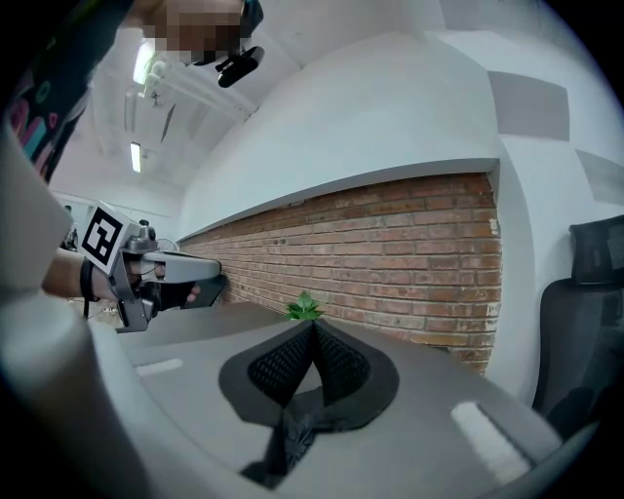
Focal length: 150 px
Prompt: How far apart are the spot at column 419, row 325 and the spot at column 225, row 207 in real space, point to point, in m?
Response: I get 1.552 metres.

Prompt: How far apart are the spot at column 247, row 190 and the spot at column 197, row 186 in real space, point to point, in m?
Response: I get 2.098 metres.

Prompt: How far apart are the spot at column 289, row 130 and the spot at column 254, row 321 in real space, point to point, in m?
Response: I get 1.178 metres.

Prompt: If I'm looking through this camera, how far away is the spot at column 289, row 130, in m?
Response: Roughly 0.822 metres from the viewpoint.

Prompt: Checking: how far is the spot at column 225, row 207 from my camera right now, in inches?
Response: The depth is 46.4 inches.

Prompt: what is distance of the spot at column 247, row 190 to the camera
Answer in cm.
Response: 99.0 centimetres, roughly.

